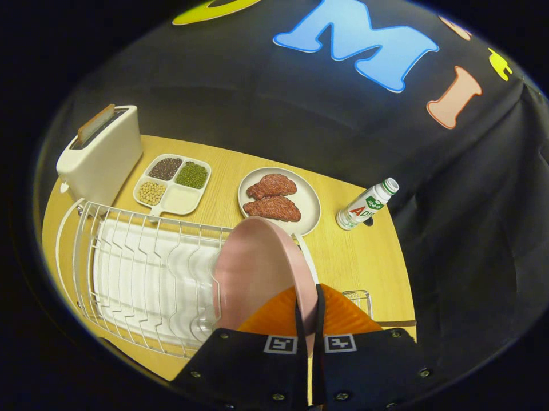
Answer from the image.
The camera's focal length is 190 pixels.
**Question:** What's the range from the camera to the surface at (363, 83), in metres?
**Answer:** about 0.334 m

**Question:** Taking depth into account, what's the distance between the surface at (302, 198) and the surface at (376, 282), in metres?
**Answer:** about 0.319 m

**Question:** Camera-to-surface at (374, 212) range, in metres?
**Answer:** about 0.384 m

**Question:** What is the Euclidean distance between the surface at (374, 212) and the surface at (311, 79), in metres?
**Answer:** about 0.406 m

